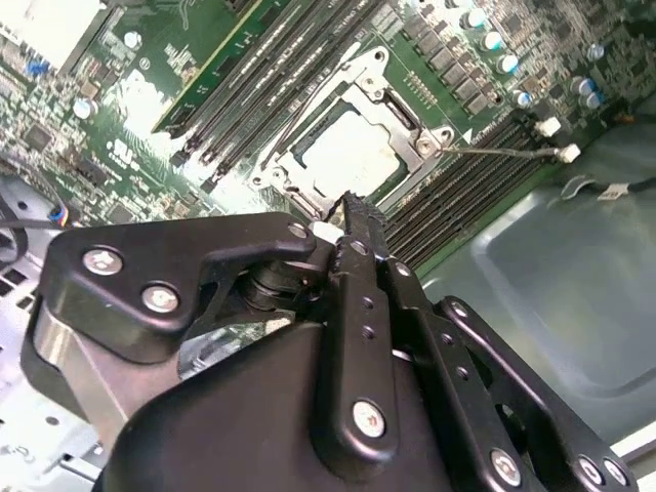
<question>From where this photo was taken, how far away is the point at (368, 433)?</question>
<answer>2.4 in</answer>
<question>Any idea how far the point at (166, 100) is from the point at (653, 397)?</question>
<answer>9.5 in</answer>
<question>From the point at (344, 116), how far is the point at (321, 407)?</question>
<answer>6.9 in</answer>
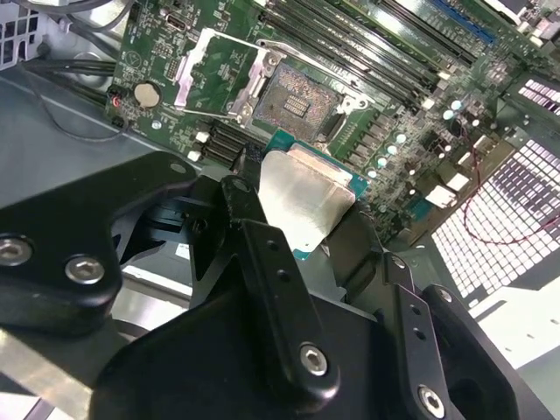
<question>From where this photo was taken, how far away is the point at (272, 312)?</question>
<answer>2.6 in</answer>
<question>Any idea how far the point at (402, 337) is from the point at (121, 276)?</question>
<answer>2.5 in</answer>
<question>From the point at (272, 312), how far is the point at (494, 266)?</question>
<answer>9.4 in</answer>
